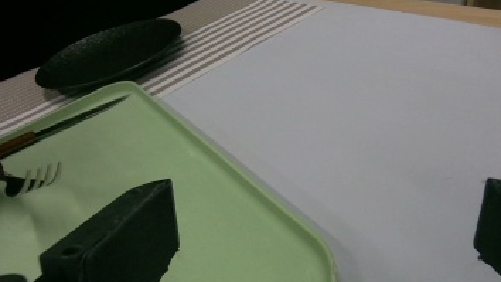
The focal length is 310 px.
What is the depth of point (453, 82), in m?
0.281
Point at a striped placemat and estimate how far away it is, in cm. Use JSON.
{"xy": [225, 23], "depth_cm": 49.2}
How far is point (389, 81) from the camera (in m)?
0.299
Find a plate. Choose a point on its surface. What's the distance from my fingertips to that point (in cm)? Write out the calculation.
Where the fingertips would meet: at (320, 190), depth ≈ 11.2 cm
Plate: at (104, 58), depth ≈ 45.3 cm
Forward = object depth - fingertip depth = 45.3 - 11.2 = 34.1 cm
Right of the fingertips ≈ -29.5 cm
Down from the fingertips ≈ -17.1 cm
Straight-line distance = √(forward² + right² + down²) = √(34.1² + (-29.5)² + (-17.1)²) = 48.2 cm
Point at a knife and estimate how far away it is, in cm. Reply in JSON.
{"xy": [27, 139], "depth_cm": 32.0}
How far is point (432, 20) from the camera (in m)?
0.377
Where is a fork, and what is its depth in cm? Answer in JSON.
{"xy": [19, 184], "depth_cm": 27.7}
